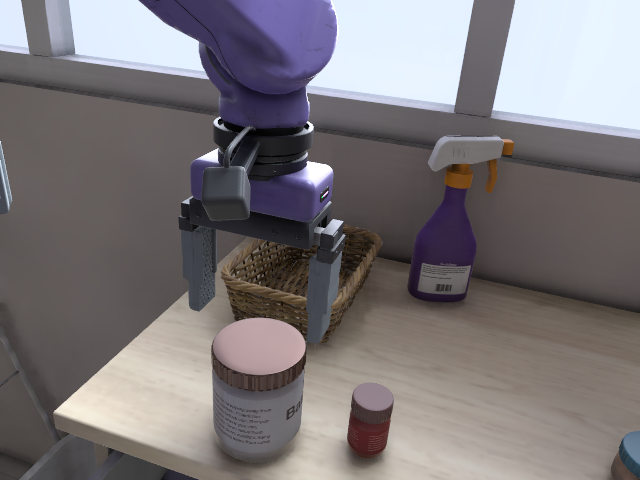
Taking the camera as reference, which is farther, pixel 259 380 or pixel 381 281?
pixel 381 281

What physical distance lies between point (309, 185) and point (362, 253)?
1.363 feet

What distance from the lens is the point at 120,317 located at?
3.564 feet

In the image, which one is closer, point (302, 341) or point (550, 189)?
point (302, 341)

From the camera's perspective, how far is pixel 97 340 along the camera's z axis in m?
1.137

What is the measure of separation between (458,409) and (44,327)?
3.192 feet

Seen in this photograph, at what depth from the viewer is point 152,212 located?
0.952 m

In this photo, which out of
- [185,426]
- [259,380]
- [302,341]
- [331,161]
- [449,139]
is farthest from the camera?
[331,161]

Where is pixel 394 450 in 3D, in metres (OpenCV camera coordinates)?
(0.069, 0.194, 0.495)

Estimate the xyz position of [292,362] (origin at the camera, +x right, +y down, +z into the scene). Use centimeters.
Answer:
(-2.3, 10.1, 44.3)

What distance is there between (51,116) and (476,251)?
748mm

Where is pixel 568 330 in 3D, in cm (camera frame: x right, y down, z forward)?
(31.9, 11.6, 69.2)

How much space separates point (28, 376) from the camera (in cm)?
126.9

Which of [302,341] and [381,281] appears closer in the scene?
[302,341]

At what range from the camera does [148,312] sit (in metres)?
1.055

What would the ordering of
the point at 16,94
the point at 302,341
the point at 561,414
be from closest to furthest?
the point at 302,341 → the point at 561,414 → the point at 16,94

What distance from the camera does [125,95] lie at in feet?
2.942

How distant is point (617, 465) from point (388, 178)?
454 mm

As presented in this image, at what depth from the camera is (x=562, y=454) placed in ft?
1.657

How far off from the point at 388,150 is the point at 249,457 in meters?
0.465

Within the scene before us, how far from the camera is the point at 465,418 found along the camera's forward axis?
1.766 feet

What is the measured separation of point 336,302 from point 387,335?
104 mm

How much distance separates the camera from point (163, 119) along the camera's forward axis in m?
0.868
